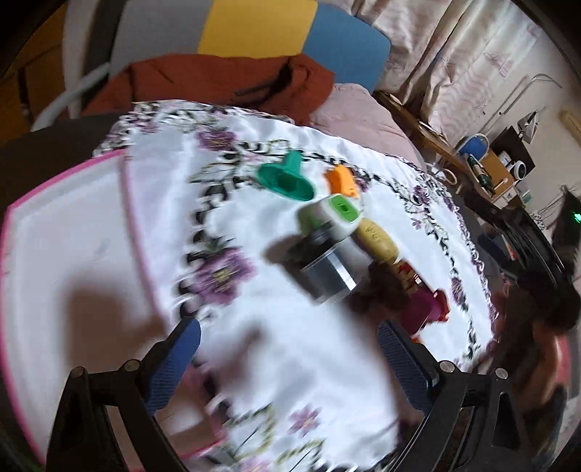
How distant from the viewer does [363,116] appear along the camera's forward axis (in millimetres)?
537

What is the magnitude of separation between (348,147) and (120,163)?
397 millimetres

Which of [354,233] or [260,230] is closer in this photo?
[260,230]

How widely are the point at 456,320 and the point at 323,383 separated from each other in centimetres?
27.4

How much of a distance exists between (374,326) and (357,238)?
0.373 feet

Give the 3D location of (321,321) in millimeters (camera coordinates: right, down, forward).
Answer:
(32, 64, 204)

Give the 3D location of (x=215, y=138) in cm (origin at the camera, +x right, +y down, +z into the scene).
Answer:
(-10.7, -16.7, 28.1)

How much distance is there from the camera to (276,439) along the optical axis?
133 mm

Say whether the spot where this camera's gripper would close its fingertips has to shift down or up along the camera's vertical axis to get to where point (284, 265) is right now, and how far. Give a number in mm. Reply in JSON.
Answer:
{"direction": "up", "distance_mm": 23}

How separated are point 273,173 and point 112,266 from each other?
198mm

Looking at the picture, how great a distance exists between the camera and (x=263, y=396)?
0.494 ft

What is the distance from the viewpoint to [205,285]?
18.2cm

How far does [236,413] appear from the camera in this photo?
5.37 inches

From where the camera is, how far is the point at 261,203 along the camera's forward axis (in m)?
0.248

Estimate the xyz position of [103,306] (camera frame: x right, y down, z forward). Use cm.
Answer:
(-15.6, 4.4, 13.7)

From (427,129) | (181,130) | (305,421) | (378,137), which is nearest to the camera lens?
(305,421)

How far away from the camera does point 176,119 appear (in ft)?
0.899

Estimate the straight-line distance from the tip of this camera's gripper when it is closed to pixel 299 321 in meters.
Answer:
0.071

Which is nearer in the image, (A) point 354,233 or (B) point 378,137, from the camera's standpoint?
(A) point 354,233

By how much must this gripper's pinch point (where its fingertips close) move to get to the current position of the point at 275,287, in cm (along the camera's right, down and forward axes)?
(-1.2, -0.4, 7.4)

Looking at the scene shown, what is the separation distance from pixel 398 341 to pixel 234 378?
0.127 meters

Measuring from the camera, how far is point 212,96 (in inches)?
16.77

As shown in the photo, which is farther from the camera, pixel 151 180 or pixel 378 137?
pixel 378 137

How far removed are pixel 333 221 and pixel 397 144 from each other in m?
0.505

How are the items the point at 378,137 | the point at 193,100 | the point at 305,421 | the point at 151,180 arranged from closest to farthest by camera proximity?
the point at 305,421, the point at 151,180, the point at 193,100, the point at 378,137

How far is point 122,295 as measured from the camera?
148 mm

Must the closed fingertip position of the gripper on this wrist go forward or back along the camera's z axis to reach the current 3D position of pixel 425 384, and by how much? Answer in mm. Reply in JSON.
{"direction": "back", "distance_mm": 71}
